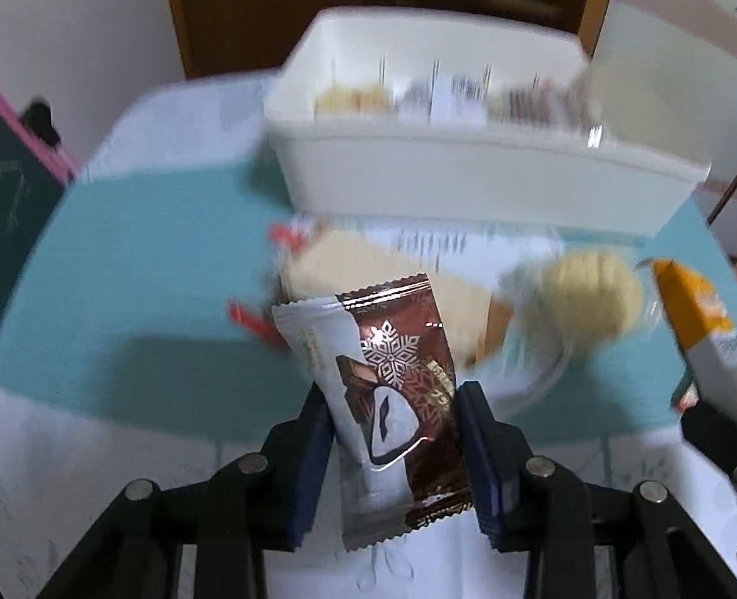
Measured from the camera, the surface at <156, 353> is 21.1 centimeters away.
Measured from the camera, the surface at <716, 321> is 10.7 centimeters away.
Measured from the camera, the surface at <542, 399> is 19.4 centimeters away.
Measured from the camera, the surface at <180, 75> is 122.7 centimeters away.
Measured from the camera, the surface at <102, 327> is 22.0 centimeters away.
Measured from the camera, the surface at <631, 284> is 19.4 centimeters away.
